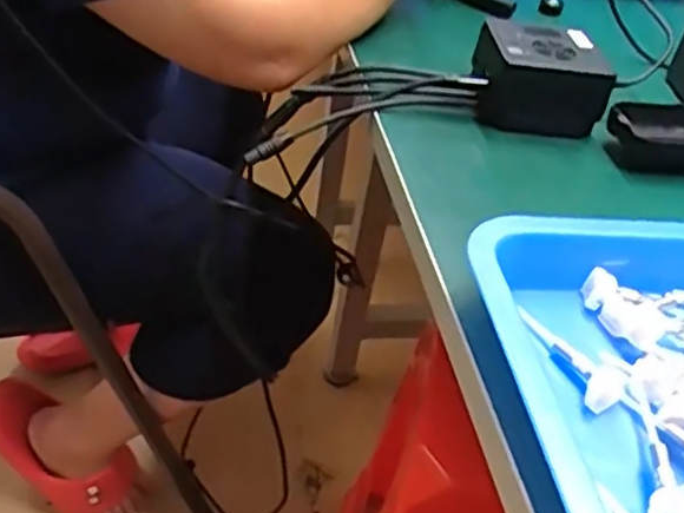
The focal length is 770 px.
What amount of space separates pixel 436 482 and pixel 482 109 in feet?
0.993

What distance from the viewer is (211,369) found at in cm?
88.1

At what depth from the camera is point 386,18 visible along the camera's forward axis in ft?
2.078

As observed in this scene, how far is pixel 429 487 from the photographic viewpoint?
62.9 cm

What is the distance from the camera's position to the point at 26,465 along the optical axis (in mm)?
1032

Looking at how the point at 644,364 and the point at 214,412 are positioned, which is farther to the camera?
the point at 214,412

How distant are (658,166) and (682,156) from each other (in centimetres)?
1.7

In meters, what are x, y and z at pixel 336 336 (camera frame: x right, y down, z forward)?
(-0.009, 0.132, 1.269)

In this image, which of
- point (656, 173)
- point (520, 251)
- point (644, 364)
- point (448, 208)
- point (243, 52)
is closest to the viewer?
point (644, 364)

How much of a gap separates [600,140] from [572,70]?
56mm

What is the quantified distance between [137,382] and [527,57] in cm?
62.3

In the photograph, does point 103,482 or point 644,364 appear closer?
point 644,364

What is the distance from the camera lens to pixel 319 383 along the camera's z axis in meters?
1.313

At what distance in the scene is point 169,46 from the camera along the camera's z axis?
658mm

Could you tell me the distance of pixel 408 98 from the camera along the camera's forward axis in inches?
20.34

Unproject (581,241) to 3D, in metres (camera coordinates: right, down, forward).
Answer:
(0.119, -0.008, 0.384)

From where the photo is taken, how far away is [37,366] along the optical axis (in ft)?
4.284

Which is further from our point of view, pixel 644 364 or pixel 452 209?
pixel 452 209

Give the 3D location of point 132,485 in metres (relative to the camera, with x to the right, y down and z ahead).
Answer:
(-0.293, 0.320, 1.084)

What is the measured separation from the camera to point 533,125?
0.519m

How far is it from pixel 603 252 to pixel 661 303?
0.133ft

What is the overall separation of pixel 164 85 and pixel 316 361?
0.619 meters

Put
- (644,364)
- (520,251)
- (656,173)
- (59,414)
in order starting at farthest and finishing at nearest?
1. (59,414)
2. (656,173)
3. (520,251)
4. (644,364)
